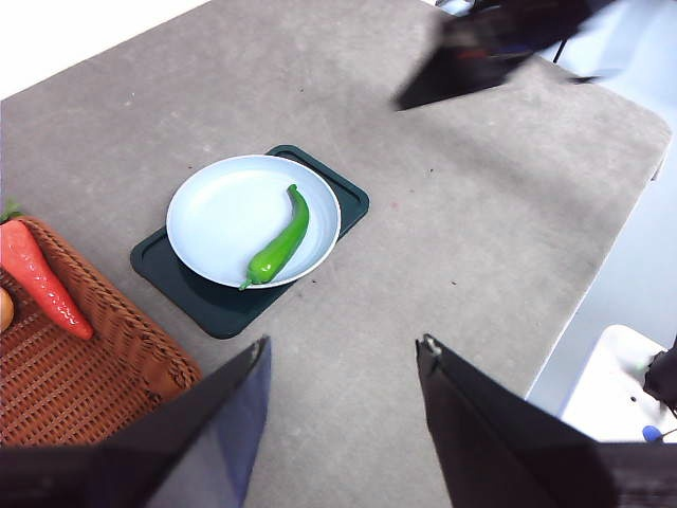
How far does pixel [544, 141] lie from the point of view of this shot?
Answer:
It's about 736 millimeters away.
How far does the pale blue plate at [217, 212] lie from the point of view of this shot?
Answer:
It's about 602 millimeters away.
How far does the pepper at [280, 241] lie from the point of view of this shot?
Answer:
It's about 555 millimeters away.
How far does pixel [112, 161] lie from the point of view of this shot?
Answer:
It's about 638 millimeters away.
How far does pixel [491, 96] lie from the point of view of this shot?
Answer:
It's about 789 millimeters away.
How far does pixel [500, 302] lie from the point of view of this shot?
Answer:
It's about 565 millimeters away.
